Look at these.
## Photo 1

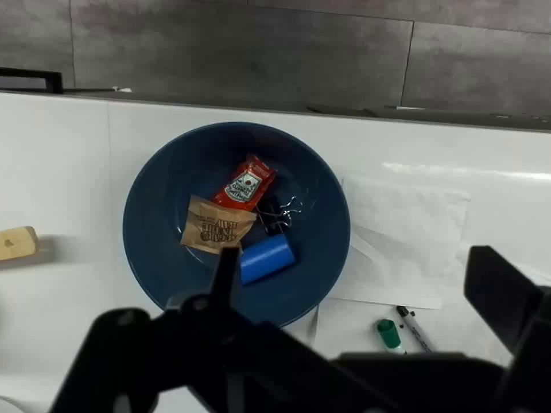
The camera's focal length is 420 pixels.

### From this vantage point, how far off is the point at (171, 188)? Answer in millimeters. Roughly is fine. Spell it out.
three hundred sixty-six millimetres

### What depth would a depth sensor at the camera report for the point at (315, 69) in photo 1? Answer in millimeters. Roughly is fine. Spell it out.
one thousand two hundred forty-five millimetres

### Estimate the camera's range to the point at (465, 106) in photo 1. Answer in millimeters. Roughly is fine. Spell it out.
one thousand three hundred two millimetres

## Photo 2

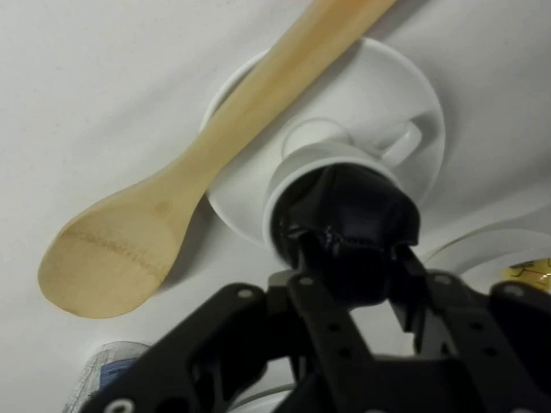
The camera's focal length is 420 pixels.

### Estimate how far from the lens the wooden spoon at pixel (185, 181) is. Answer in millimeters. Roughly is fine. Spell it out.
two hundred six millimetres

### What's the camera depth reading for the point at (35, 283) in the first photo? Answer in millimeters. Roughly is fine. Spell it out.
three hundred ninety-seven millimetres

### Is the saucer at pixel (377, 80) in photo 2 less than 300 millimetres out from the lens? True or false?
true

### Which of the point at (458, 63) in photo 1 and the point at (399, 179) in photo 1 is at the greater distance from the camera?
the point at (458, 63) in photo 1

